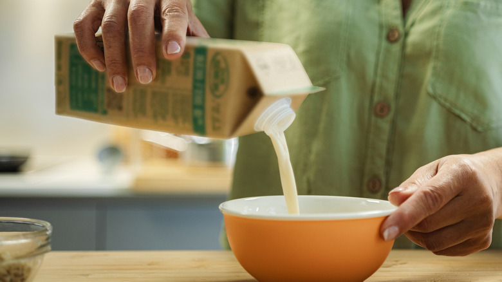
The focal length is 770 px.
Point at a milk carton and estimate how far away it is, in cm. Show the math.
Pixel: (185, 88)
Endpoints: (57, 92), (322, 88)
Apparent span = √((322 − 57)² + (92 − 88)²) = 265 px
Real span ≈ 22.6 cm
Depth = focal length × real span ÷ apparent span = 770 × 22.6 ÷ 265 = 65.7 cm
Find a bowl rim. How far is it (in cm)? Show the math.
Pixel: (311, 216)
Endpoints: (219, 209), (393, 210)
Apparent span = √((393 − 219)² + (210 − 209)²) = 174 px
Real span ≈ 14.1 cm
Depth = focal length × real span ÷ apparent span = 770 × 14.1 ÷ 174 = 62.4 cm
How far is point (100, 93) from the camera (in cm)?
72.6
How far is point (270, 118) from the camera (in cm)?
66.0
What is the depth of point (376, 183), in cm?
94.5
